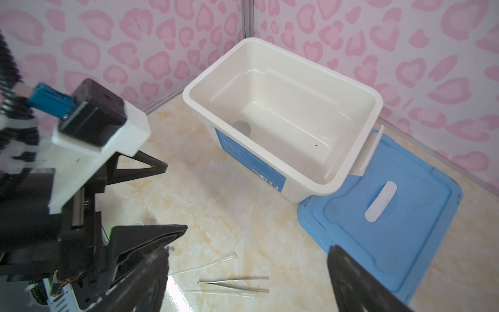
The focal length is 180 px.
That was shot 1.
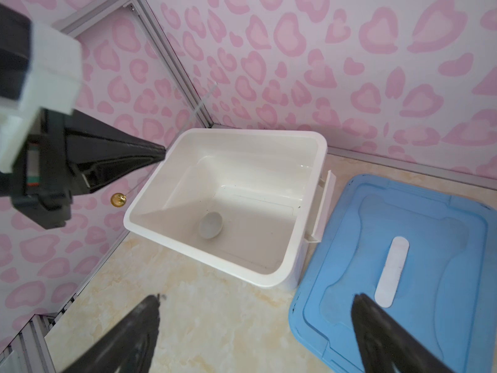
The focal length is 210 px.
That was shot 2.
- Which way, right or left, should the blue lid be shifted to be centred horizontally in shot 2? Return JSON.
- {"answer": "left"}
